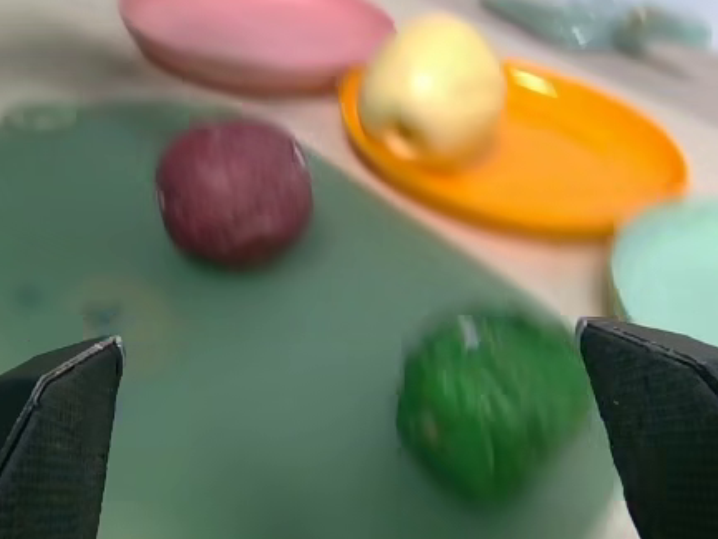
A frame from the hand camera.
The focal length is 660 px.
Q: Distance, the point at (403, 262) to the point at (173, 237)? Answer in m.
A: Straight line: 0.10 m.
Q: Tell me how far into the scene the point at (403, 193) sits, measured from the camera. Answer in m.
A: Depth: 0.34 m.
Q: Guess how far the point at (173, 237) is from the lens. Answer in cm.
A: Its depth is about 24 cm.
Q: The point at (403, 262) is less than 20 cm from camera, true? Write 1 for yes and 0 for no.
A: 0
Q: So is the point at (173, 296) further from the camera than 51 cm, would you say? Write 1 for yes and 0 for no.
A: 0
